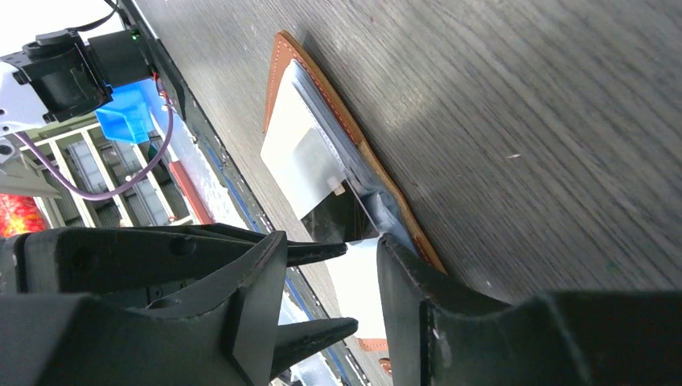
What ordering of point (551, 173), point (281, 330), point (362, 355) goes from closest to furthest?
point (551, 173), point (281, 330), point (362, 355)

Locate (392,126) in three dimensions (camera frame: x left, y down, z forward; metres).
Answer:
(-0.020, -0.025, 0.125)

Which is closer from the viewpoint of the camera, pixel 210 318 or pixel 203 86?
pixel 210 318

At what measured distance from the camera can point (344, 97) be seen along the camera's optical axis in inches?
5.57

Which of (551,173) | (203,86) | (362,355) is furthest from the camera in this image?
(203,86)

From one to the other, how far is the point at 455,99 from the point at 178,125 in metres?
0.573

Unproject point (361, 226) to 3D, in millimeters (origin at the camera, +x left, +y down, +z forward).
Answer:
(-11, 13, 156)

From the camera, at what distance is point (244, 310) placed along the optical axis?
0.083 meters

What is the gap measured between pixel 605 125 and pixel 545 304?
0.053 m

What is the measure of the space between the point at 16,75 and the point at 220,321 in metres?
0.447

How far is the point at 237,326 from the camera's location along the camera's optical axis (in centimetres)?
7.7

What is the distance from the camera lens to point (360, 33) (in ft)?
0.383

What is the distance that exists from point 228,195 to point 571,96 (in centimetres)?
42.8

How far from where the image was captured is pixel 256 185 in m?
0.330

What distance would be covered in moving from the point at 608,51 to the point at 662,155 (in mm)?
22

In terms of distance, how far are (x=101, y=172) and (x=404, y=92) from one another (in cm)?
470.1

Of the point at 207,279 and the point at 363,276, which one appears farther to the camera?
the point at 363,276

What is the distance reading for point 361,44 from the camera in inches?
4.69

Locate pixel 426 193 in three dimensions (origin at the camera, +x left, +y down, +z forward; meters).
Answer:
(-0.032, -0.001, 0.125)

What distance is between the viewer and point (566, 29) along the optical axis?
0.221 ft

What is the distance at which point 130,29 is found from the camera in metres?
0.432

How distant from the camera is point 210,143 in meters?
0.421

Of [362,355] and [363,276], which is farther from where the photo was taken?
[362,355]
